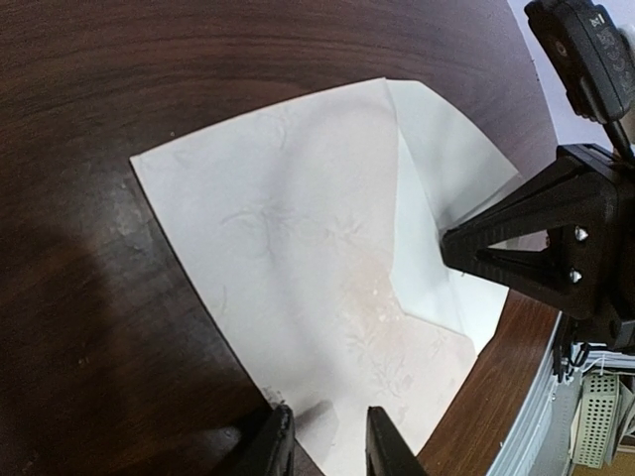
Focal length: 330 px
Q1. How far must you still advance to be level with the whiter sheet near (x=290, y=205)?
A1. 0.035 metres

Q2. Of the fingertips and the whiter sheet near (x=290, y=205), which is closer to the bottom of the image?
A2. The fingertips

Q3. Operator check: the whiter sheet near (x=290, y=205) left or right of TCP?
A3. Left

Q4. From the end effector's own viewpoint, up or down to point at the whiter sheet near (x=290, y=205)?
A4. Up

